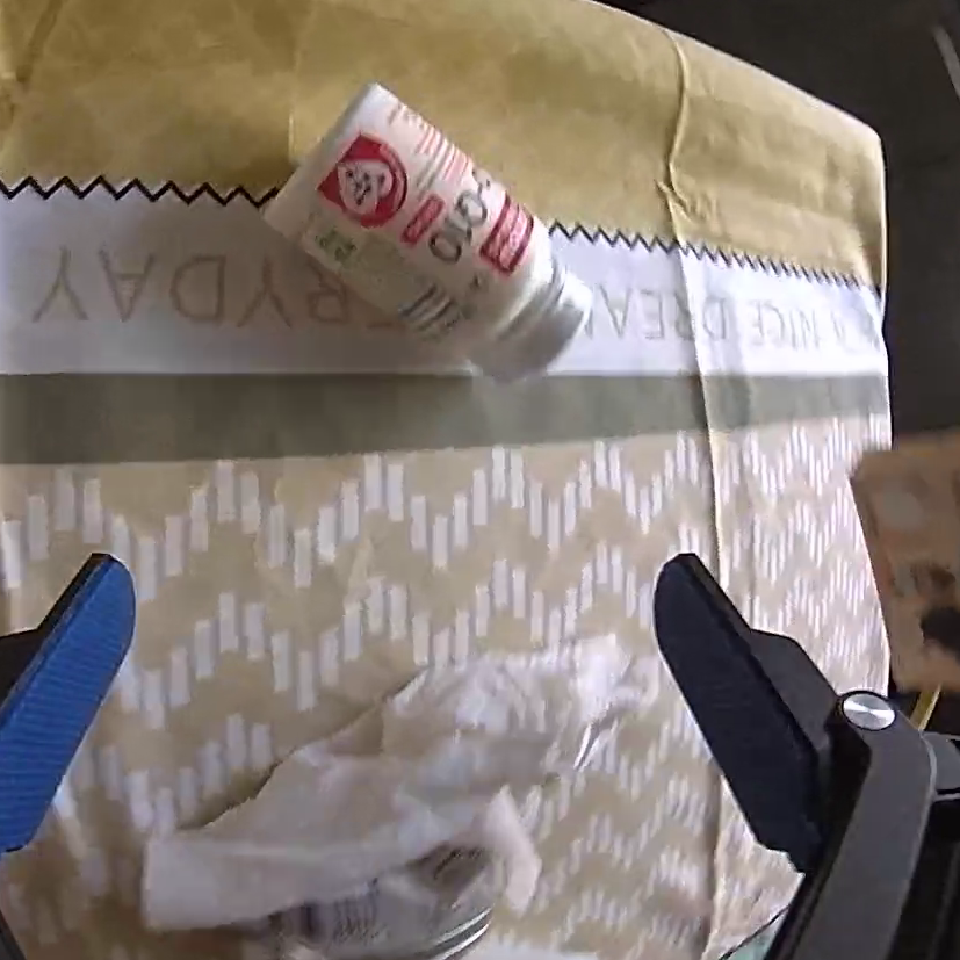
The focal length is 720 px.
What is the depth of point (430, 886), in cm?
14.7
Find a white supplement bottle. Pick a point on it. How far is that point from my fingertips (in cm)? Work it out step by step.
Where the fingertips would meet: pixel (390, 562), depth ≈ 13.1 cm
White supplement bottle: pixel (388, 203), depth ≈ 15.8 cm
Ahead = object depth − fingertip depth = 15.8 − 13.1 = 2.7 cm
Right of the fingertips ≈ 0.0 cm
Down from the fingertips ≈ -7.3 cm
Straight-line distance = √(ahead² + right² + down²) = √(2.7² + 0.0² + (-7.3)²) = 7.8 cm
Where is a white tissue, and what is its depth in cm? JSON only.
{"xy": [433, 770], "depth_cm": 15.8}
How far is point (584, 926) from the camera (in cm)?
20.6
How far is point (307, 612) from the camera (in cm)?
18.3
